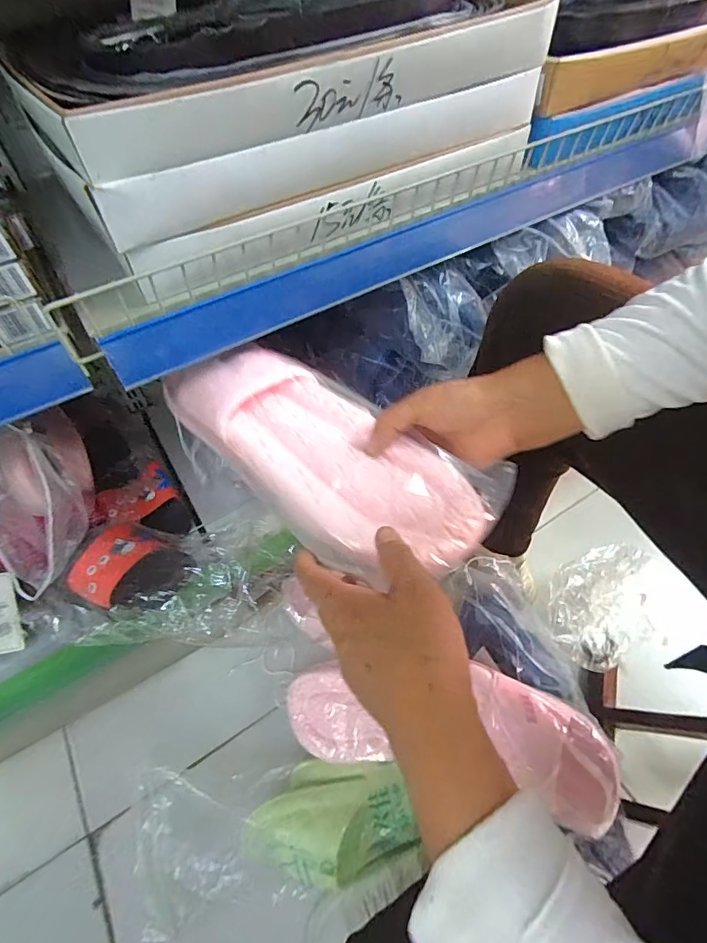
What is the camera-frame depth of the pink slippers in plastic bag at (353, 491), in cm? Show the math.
Opposite edges: (162, 383), (484, 540)
Physical size across the view ≈ 29.6 cm
Size in the image = √((484 - 162)² + (540 - 383)²) = 358 px
Focal length ≈ 450 px
Distance from the camera = focal length · physical size / size in the image = 450 · 29.6 / 358 = 37.2 cm
